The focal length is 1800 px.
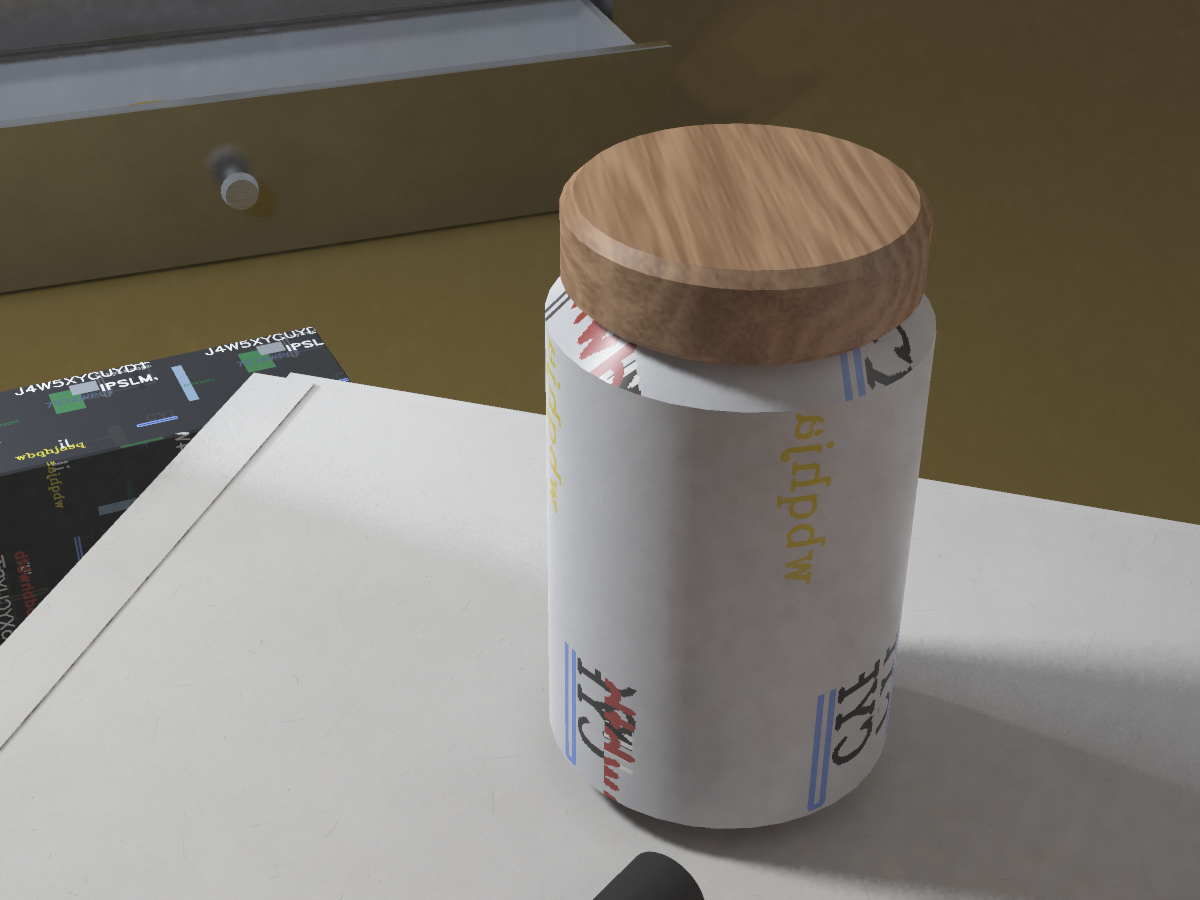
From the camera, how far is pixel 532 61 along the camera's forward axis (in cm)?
137.6

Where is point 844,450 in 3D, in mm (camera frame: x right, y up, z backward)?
(35, 0, -260)

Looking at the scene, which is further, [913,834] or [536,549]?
[536,549]

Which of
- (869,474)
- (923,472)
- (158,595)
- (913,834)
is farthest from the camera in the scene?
(923,472)

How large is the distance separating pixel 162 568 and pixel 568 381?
0.133 meters

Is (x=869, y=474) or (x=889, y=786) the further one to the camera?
(x=889, y=786)

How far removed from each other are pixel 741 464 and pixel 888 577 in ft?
0.133

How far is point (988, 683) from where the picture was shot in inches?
13.25

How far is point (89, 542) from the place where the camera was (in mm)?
663

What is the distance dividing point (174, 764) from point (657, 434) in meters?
0.117

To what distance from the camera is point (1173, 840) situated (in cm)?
30.3

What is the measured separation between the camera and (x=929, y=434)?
118.3cm

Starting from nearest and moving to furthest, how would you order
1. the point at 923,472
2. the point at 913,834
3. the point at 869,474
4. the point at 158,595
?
the point at 869,474, the point at 913,834, the point at 158,595, the point at 923,472

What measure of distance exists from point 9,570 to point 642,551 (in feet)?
1.457

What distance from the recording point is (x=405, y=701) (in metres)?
0.331

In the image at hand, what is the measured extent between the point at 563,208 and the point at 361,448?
150mm

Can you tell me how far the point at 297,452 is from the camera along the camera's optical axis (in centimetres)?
40.2

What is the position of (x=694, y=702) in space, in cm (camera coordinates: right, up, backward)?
(1.5, -4.0, -28.2)

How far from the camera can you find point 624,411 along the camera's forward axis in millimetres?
260

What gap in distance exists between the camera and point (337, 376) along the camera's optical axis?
69.2 centimetres

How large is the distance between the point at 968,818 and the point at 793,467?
0.278 feet

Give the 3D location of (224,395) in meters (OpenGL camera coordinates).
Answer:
(-0.142, 0.021, -0.680)
